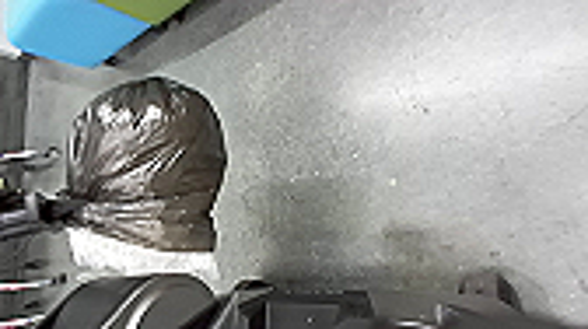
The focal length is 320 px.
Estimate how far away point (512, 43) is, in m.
0.614
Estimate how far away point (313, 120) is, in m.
0.869
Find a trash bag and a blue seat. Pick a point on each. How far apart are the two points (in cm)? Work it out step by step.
Trash bag: pixel (145, 169), depth ≈ 49.6 cm
Blue seat: pixel (75, 33), depth ≈ 126.0 cm
Gap in the image plane ≈ 83.3 cm
Depth gap = 126.0 − 49.6 = 76.4 cm
Straight-line distance = √(gap in the image plane² + depth gap²) = √(83.3² + 76.4²) = 113.0 cm
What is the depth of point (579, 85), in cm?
54.9
